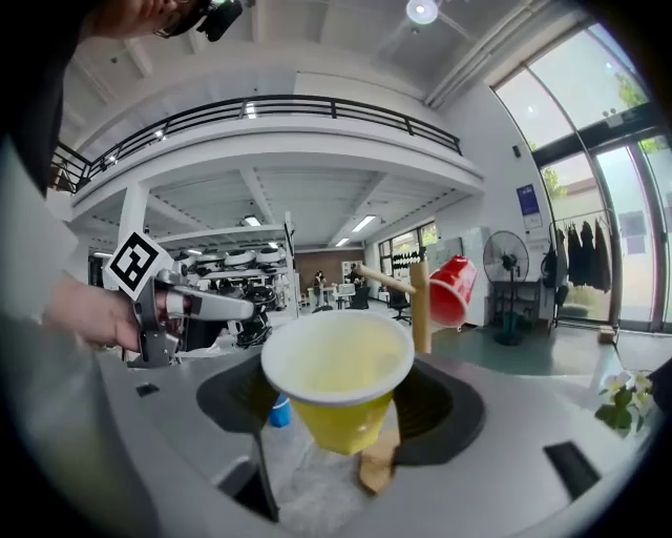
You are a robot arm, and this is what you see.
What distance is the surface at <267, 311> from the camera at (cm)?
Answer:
It's roughly 140.2cm from the lens.
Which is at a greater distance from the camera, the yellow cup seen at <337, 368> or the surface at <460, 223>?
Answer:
The surface at <460, 223> is the more distant one.
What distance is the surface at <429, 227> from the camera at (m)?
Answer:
That's 3.886m.
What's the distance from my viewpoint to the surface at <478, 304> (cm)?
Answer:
Estimated at 206.1cm.
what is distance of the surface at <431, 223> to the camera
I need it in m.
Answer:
Close to 3.824m.
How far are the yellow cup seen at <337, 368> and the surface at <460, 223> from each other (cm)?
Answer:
They're about 383.2cm apart.
